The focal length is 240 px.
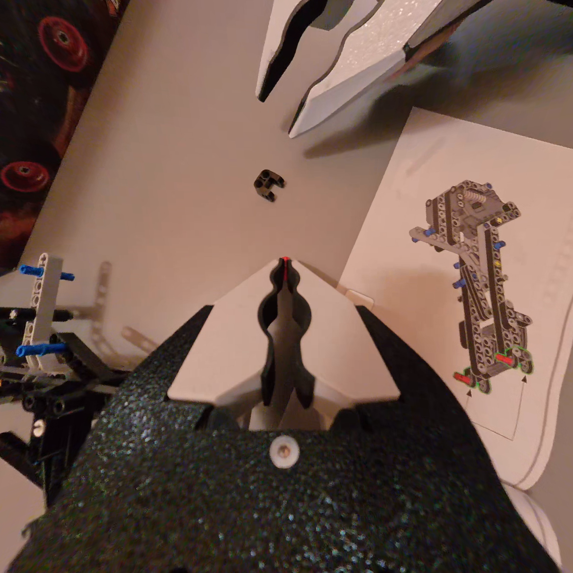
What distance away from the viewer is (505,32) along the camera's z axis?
163mm

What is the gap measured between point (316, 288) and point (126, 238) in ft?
0.479

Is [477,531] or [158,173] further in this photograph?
[158,173]

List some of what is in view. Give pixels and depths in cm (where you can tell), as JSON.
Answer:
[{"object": "open instruction booklet", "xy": [459, 279], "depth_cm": 14.3}, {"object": "small red pin", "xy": [286, 260]}]

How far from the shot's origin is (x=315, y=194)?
162mm

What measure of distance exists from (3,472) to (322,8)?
0.326 meters

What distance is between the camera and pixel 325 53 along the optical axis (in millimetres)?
177

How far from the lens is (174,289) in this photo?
0.162 metres

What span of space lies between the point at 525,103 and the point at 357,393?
0.716ft

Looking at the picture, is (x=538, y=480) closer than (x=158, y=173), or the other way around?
(x=538, y=480)

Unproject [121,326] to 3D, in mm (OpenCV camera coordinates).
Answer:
(-111, 27, 162)

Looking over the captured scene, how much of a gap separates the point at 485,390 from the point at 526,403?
21 millimetres

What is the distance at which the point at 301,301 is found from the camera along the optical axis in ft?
0.334

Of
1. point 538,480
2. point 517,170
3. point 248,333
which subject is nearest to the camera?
point 248,333

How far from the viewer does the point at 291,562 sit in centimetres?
3.7

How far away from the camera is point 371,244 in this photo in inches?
5.98

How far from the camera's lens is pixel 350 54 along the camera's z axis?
0.111m

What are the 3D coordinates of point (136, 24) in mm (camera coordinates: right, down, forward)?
(-124, -216, 199)
